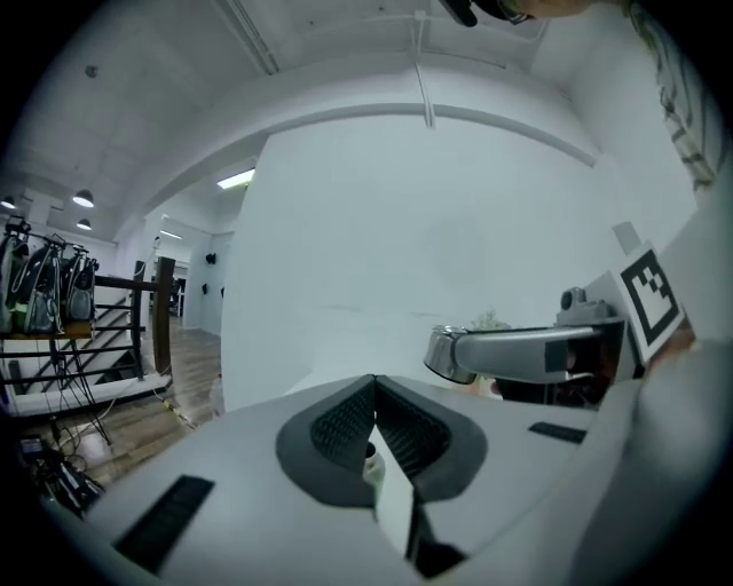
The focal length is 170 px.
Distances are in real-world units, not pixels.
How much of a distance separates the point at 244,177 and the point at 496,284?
3.430m

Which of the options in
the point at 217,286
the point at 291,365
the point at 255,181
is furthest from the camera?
the point at 217,286

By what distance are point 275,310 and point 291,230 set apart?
0.375 meters

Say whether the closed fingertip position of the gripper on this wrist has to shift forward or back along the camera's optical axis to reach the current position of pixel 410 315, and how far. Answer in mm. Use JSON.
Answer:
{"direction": "forward", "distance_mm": 506}

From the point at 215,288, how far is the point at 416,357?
4.687m

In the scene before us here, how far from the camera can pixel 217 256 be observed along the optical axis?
132.94 inches

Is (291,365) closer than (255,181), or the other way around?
(291,365)

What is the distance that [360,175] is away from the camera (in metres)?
0.698

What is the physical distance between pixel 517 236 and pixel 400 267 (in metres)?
0.518

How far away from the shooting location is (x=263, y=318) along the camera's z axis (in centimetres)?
72.9

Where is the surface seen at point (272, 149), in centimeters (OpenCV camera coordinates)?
(-61.6, -91.7, 82.9)

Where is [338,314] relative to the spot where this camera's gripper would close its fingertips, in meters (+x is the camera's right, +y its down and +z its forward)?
(-0.126, 0.031, 0.556)

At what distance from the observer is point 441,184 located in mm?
634

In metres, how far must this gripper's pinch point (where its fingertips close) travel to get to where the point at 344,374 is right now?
0.608

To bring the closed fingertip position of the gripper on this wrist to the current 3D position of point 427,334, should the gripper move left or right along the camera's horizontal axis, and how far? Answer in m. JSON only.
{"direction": "right", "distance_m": 0.206}

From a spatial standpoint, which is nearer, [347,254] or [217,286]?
[347,254]

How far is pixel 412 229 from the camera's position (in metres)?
0.640

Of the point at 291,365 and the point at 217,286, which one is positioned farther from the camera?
the point at 217,286

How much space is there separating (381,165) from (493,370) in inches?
34.24

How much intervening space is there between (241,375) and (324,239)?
82.1 centimetres

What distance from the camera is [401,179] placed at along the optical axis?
66.4 centimetres

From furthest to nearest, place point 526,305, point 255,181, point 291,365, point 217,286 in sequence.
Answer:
point 217,286, point 255,181, point 291,365, point 526,305

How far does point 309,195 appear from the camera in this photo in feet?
2.414

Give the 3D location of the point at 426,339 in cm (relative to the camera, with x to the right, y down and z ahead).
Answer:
(21.0, 17.0, 59.9)

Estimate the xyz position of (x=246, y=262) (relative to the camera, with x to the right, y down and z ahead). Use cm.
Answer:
(-62.4, -15.4, 77.4)

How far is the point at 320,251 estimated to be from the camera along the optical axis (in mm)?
701

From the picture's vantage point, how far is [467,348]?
4.06 inches
